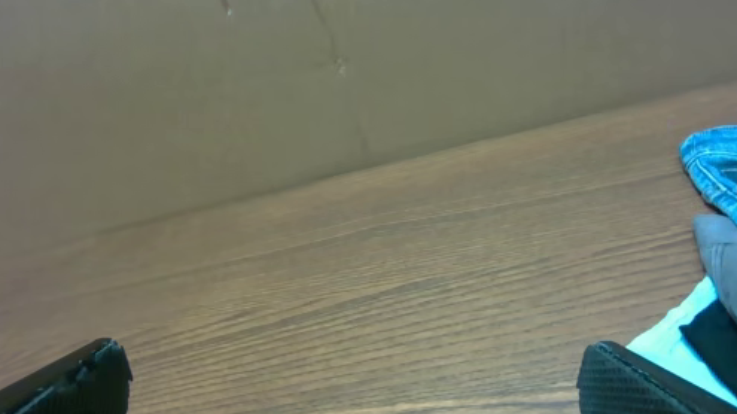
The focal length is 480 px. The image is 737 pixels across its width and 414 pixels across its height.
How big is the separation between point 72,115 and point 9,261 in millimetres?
299

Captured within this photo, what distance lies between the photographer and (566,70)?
1.874 ft

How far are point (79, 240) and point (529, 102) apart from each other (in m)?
0.685

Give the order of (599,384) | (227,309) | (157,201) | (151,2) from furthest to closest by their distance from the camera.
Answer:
(157,201) > (151,2) > (227,309) > (599,384)

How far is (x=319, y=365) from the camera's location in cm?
35.7

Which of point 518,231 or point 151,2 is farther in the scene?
point 151,2

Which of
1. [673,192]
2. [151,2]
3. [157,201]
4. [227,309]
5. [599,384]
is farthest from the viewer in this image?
[157,201]

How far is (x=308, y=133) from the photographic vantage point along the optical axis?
0.630m

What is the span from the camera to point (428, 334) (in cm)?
35.2

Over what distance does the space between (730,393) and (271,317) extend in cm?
31.9

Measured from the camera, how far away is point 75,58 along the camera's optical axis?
0.586 meters

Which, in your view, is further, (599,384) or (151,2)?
(151,2)

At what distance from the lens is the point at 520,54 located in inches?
22.20

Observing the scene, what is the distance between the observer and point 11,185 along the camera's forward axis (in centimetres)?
69.4

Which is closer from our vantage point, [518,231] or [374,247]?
[518,231]

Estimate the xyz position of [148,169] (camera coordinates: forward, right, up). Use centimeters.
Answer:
(66.8, -31.0, 5.4)

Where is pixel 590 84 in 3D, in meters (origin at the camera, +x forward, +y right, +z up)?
(0.578, 0.265, 0.147)

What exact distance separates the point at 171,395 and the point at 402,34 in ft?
1.440

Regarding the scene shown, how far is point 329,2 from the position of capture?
1.783 ft

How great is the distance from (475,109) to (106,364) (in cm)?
56.7

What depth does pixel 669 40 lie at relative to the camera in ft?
1.794

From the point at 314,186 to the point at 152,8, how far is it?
0.292 meters

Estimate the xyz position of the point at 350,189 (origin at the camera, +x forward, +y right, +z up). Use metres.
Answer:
(0.603, -0.022, 0.022)
